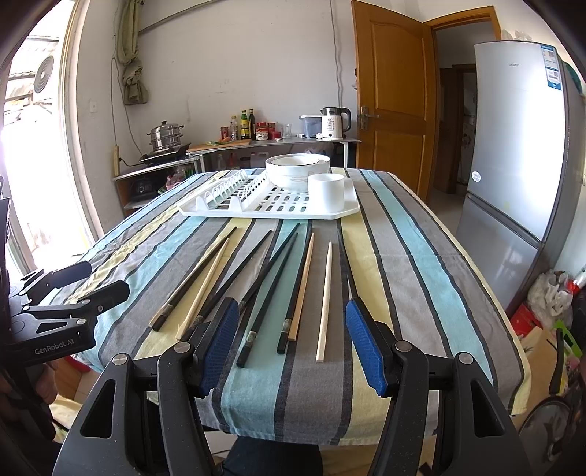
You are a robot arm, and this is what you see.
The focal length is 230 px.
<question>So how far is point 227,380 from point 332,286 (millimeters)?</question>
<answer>Approximately 157 millimeters</answer>
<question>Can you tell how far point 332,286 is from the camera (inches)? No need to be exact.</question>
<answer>Approximately 10 inches</answer>
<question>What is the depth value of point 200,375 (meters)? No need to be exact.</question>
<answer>Approximately 0.06 meters</answer>
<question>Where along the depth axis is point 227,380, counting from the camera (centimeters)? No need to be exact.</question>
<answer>Approximately 16 centimeters</answer>
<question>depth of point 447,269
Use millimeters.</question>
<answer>Approximately 270 millimeters</answer>
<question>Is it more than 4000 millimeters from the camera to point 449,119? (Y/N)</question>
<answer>N</answer>
